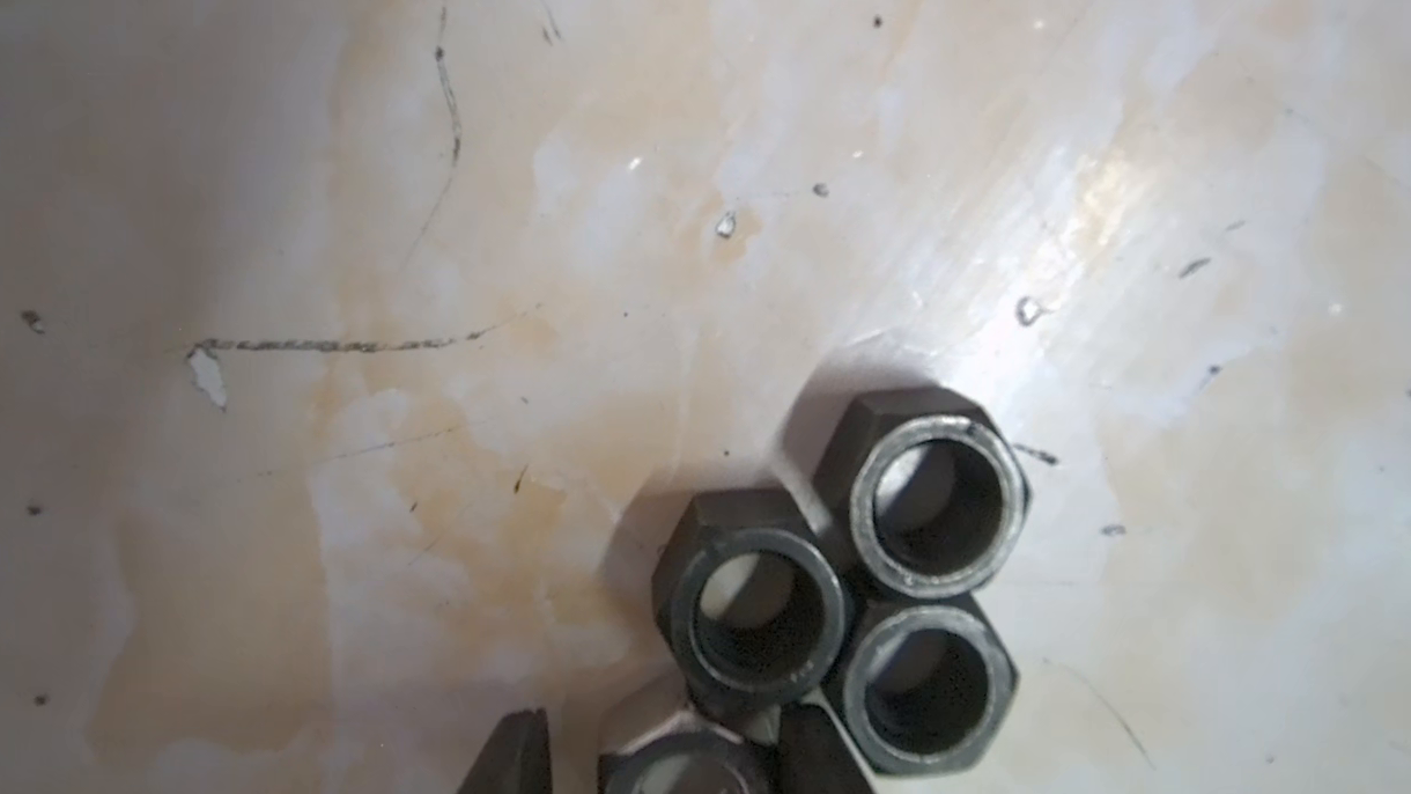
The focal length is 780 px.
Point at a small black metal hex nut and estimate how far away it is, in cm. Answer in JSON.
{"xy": [755, 655], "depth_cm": 9.3}
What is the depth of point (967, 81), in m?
0.10
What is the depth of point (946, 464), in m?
0.10
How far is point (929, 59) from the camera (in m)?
0.09
